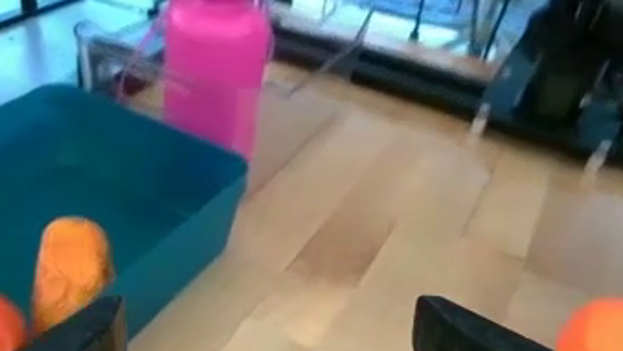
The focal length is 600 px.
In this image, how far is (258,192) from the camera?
0.495 meters

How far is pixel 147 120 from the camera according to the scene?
1.430 ft

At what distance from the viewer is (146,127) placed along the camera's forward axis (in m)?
0.440

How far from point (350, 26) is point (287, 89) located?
0.470 feet

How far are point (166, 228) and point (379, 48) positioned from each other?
0.388m

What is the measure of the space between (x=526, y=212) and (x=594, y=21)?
0.179m

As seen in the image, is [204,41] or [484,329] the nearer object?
[484,329]

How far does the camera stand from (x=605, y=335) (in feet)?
1.147

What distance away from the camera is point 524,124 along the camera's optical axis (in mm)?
626

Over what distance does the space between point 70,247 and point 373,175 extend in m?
0.299

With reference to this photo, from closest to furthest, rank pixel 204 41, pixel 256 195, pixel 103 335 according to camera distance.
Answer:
pixel 103 335 < pixel 204 41 < pixel 256 195

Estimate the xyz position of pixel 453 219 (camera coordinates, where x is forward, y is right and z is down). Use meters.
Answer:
(0.512, 0.113, 0.037)

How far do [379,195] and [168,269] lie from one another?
0.744ft

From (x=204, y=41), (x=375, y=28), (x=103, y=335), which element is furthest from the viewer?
(x=375, y=28)

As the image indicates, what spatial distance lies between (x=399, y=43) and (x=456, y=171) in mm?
231

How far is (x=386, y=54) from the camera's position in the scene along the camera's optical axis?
2.352 ft

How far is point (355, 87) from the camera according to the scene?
67.9 centimetres

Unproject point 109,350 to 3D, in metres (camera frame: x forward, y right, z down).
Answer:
(0.086, -0.031, 0.027)

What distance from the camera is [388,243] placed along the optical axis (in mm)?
472

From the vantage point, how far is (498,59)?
75.1cm

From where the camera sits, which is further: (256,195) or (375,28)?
(375,28)

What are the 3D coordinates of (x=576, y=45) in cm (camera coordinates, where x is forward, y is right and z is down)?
(59.5, 23.4, -11.6)
